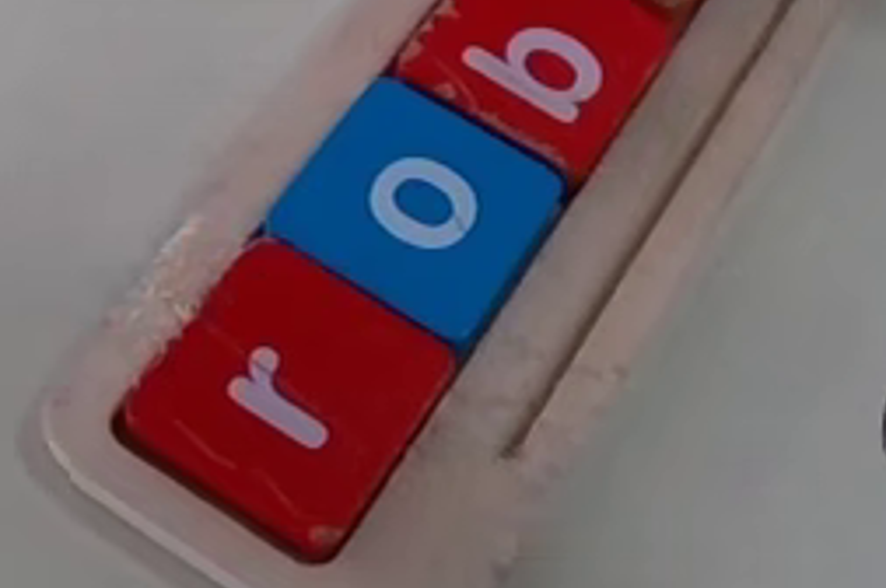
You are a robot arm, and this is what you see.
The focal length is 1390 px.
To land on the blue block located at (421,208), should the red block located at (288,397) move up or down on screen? Up
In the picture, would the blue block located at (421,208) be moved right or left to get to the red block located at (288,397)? Left
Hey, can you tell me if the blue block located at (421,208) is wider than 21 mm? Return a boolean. True
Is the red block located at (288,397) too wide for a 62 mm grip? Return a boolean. False
